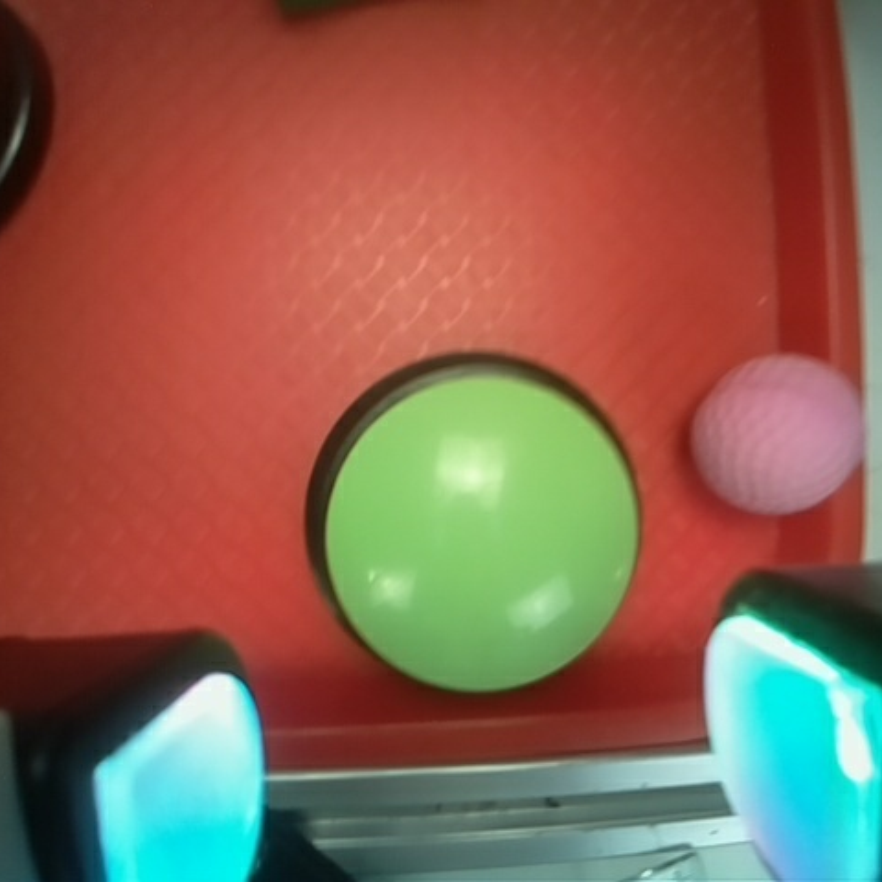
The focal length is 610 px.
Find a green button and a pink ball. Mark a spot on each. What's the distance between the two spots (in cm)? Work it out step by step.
Green button: at (478, 524), depth ≈ 13.6 cm
Pink ball: at (778, 432), depth ≈ 14.3 cm
Offset in the image plane ≈ 7.4 cm
Depth offset = 14.3 - 13.6 = 0.7 cm
Total distance = √(offset in the image plane² + depth offset²) = √(7.4² + 0.7²) = 7.4 cm
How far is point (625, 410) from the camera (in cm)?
17.9
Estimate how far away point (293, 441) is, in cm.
16.9
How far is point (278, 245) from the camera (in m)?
0.17
